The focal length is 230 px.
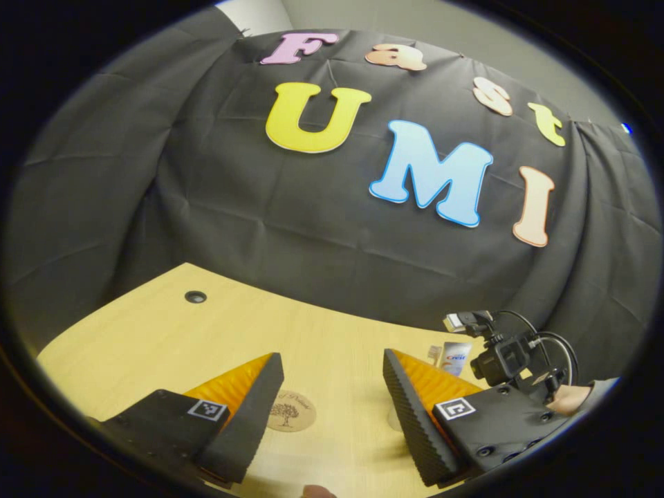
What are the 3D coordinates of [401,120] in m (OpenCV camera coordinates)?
(0.256, -0.548, 0.666)

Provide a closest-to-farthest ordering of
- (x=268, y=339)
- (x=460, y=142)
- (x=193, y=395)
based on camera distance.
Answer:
(x=193, y=395), (x=268, y=339), (x=460, y=142)

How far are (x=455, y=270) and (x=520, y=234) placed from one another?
1.086 feet

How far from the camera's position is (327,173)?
72.5cm

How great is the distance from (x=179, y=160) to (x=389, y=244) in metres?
0.966

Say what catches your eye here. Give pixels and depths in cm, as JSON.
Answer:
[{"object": "coaster", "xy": [291, 411], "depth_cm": 26.4}]

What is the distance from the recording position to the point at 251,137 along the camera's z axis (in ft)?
2.352

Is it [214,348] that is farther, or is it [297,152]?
[297,152]

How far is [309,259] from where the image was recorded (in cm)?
76.0

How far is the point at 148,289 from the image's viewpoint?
0.427m

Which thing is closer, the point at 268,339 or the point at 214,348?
the point at 214,348

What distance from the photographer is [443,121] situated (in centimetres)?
63.7

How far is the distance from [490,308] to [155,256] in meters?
1.497

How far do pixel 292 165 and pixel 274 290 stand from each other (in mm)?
513

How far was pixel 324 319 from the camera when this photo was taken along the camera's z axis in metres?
0.609

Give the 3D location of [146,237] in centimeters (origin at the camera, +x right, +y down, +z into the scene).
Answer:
(-87.9, -6.8, 77.5)

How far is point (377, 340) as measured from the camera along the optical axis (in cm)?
55.9

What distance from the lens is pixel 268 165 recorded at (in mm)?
730
